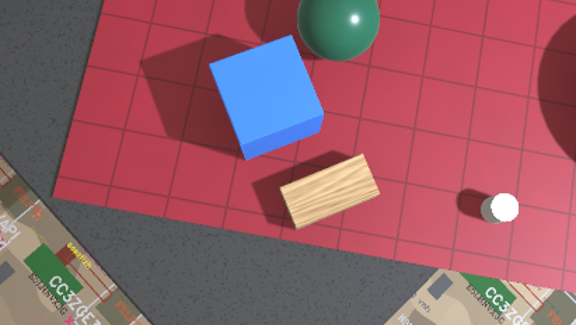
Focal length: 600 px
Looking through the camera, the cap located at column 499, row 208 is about 0.354m away.
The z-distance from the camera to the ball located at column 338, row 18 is 0.342m.
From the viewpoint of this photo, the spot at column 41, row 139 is 0.383m away.
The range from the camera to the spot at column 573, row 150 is 0.380m.
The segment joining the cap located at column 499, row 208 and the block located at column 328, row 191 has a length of 0.104m.
